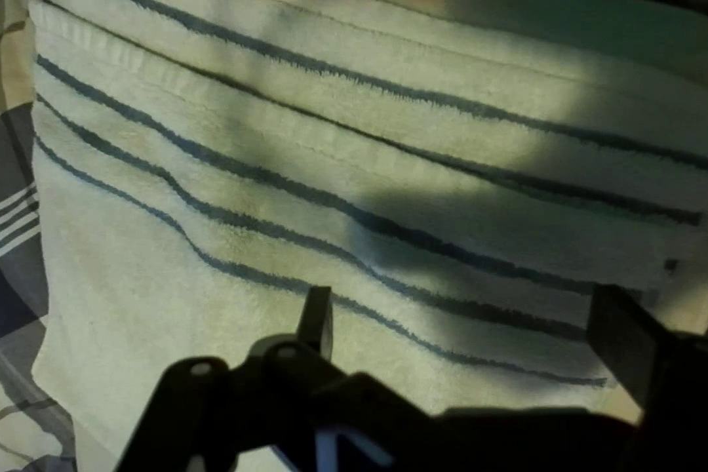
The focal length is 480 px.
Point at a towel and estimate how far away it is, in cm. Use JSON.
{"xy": [290, 145], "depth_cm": 22.5}
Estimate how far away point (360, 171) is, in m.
0.220
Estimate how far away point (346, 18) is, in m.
0.218
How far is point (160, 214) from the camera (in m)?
0.261
